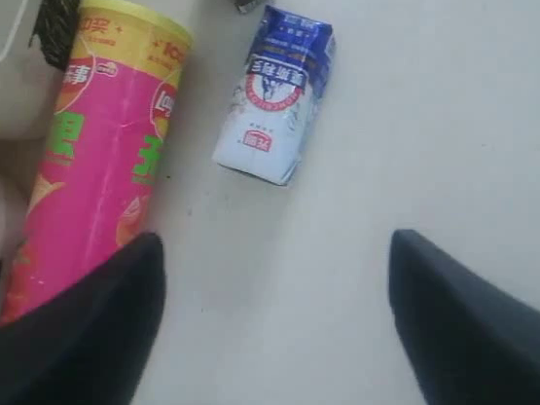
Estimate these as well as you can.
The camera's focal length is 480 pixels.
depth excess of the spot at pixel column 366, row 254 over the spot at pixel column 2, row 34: 7 cm
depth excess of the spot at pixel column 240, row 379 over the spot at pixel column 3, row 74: 6 cm
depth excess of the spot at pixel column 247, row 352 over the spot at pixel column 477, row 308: 23 cm
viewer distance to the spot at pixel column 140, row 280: 12 cm
